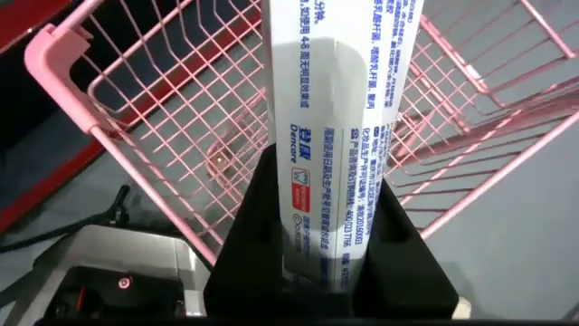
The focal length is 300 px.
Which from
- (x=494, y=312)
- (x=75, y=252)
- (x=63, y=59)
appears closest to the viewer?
(x=63, y=59)

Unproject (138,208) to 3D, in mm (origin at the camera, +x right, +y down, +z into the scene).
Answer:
(-458, 143, 936)

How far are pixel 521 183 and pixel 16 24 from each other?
1.402 m

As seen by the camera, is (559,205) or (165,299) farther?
(559,205)

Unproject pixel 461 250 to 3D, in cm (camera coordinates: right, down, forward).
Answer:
(60.2, 29.5, 99.7)

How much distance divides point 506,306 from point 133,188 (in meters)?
1.306

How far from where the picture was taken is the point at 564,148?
1047 millimetres

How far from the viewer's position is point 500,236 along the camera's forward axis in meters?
1.015

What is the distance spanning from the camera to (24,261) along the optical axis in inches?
35.13

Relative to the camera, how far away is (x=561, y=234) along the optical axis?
1.039 meters

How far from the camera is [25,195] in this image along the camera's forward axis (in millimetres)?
819

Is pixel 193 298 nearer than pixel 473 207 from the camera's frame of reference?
Yes

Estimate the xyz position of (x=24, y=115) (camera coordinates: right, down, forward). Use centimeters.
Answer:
(-61.9, -11.4, 71.2)

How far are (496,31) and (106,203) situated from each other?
1.465 m

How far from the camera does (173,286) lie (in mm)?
700

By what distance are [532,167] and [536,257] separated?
0.314m

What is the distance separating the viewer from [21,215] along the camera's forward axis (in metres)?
0.853

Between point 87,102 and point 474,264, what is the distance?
46.31 inches

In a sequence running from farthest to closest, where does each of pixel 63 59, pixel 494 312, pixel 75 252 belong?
pixel 494 312 > pixel 75 252 > pixel 63 59

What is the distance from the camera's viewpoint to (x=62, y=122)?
0.822m

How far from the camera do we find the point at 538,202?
1.032m

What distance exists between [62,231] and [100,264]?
0.319 metres

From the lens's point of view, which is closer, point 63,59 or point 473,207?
point 63,59
